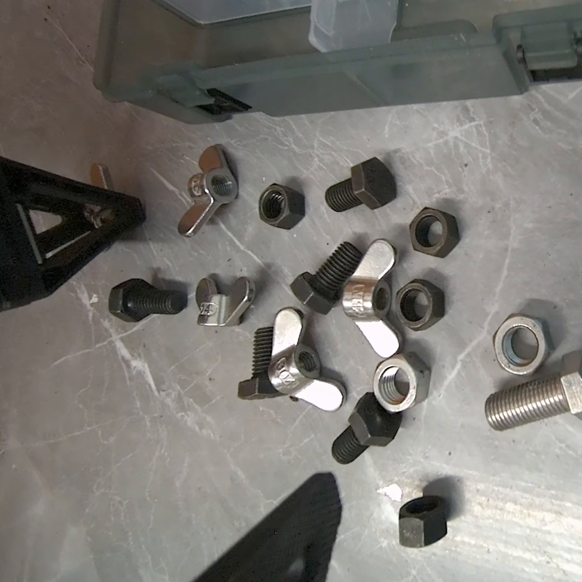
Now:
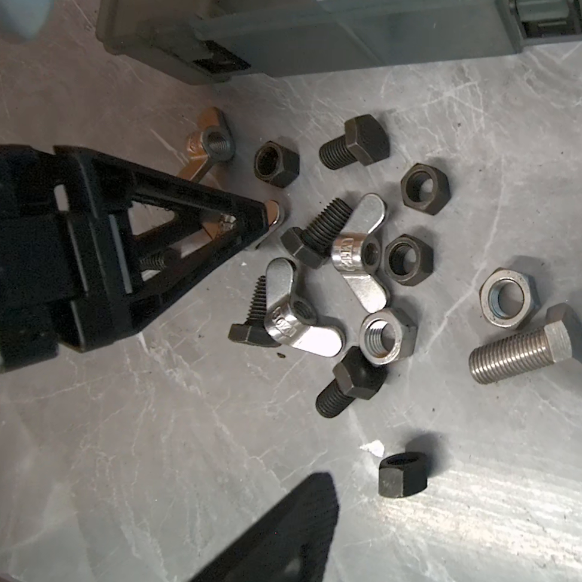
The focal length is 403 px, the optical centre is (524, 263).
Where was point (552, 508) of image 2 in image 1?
[571, 552]
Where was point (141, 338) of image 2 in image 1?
[150, 381]
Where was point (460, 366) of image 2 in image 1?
[476, 410]
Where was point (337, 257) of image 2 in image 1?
[347, 303]
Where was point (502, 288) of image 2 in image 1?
[515, 332]
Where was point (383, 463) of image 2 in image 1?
[403, 511]
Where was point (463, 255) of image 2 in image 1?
[475, 298]
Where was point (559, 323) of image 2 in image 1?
[575, 374]
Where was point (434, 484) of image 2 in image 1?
[453, 529]
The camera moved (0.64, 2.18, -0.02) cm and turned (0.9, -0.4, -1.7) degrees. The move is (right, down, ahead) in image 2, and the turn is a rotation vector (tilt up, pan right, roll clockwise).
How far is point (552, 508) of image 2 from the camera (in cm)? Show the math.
Same point in image 1: (571, 552)
Lens distortion: small, but non-square pixels can throw off triangulation
Estimated depth ~ 17.2 cm
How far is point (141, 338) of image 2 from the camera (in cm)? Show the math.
Same point in image 1: (150, 381)
Lens distortion: small, but non-square pixels can throw off triangulation
Estimated depth ~ 25.1 cm
